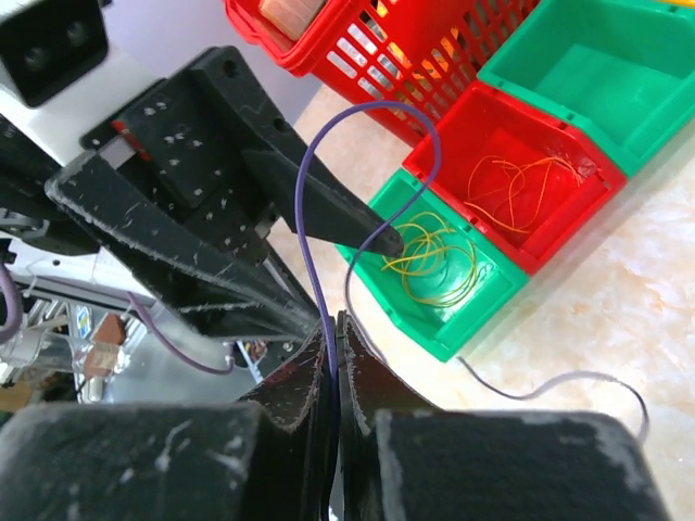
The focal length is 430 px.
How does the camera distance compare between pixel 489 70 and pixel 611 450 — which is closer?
pixel 611 450

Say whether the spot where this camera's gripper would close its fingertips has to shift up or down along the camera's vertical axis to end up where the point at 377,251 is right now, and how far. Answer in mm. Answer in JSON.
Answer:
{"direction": "up", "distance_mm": 26}

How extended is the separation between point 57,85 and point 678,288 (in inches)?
17.46

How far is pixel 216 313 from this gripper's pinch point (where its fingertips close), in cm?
8.4

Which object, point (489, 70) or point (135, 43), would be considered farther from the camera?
point (135, 43)

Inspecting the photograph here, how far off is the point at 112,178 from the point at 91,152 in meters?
0.012

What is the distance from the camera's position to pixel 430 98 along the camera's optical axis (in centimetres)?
50.9

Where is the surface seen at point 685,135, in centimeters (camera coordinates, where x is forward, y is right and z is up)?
(38.4, 30.9, 11.8)

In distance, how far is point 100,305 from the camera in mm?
825

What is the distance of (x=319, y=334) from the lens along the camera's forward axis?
119 millimetres

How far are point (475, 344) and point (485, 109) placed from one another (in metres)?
0.257

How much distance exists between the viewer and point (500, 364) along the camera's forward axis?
424mm

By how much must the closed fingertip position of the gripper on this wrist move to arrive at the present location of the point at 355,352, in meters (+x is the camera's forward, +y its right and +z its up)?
(-0.044, 0.006, -0.001)

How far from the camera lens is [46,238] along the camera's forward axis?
0.272 metres

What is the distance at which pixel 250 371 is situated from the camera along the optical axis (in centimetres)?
64.3

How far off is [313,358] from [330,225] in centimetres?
12.0

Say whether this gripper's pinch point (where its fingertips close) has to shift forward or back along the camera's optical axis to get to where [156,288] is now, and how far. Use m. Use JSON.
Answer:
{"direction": "forward", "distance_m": 0.036}

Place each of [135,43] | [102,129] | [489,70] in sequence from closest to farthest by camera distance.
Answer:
[102,129] → [489,70] → [135,43]

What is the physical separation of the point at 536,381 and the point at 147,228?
1.209 feet

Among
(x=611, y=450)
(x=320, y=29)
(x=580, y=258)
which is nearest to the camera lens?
(x=611, y=450)

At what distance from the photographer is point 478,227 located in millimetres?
396

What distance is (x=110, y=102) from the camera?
0.178 meters

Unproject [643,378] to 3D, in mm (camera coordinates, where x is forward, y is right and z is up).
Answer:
(348, 245, -94)

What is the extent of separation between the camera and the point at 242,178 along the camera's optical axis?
0.218m

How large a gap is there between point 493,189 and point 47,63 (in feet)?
1.406

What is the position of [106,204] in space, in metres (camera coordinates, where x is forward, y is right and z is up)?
(0.155, -0.088, 0.022)

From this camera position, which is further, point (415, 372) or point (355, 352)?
point (415, 372)
